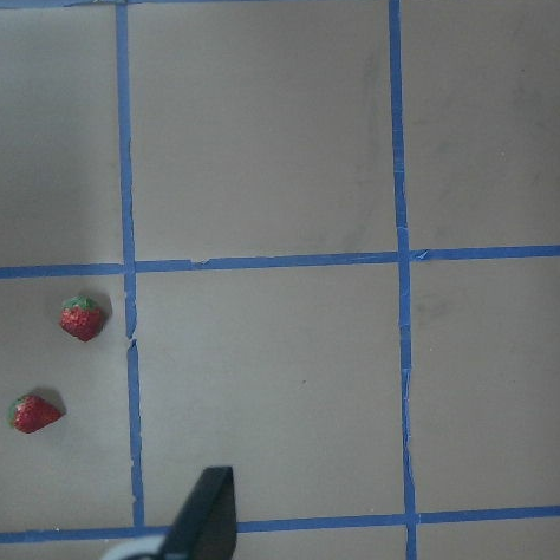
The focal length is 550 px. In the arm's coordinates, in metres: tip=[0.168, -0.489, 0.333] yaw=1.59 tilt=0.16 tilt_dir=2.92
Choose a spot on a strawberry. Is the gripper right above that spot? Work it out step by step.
Strawberry: pixel (32, 412)
Spot straight below the gripper: (361, 360)
Offset right in the picture ≈ -0.278 m
Offset up in the picture ≈ -0.035 m
Picture right, in the arm's axes = (cos(yaw), sin(yaw)) = (cos(1.59), sin(1.59)) = (-0.019, 1.000)
Picture up, in the arm's axes = (-sin(yaw), cos(yaw)) = (-1.000, -0.019)
Move = offset right × picture right + offset up × picture up = -0.278 × (-0.019, 1.000) + (-0.035) × (-1.000, -0.019) = (0.040, -0.277) m
Target = tip + move = (0.168, -0.489) + (0.040, -0.277) = (0.208, -0.766) m
Distance to move = √(0.040² + (-0.277)²) = 0.280 m
Lined up (within 0.02 m)? 0.280 ≥ 0.02, so no
